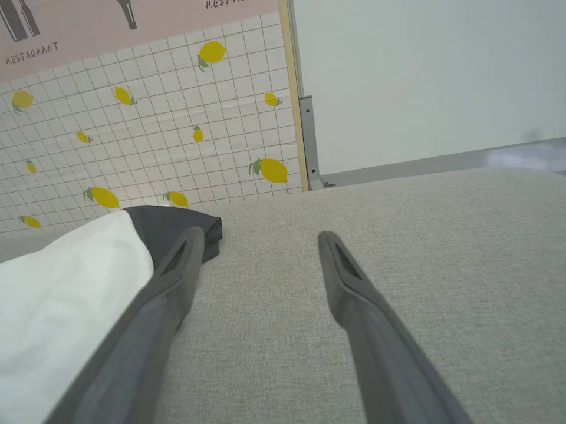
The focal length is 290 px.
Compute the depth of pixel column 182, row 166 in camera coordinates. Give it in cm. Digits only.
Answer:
89.7
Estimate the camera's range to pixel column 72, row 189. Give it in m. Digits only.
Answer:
0.924
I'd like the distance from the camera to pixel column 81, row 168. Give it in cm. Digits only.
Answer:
88.4
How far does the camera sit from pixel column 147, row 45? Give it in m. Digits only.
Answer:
0.720
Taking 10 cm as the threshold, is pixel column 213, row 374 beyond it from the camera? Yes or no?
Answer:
Yes
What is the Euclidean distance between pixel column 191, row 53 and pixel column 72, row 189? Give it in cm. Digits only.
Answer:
62.3
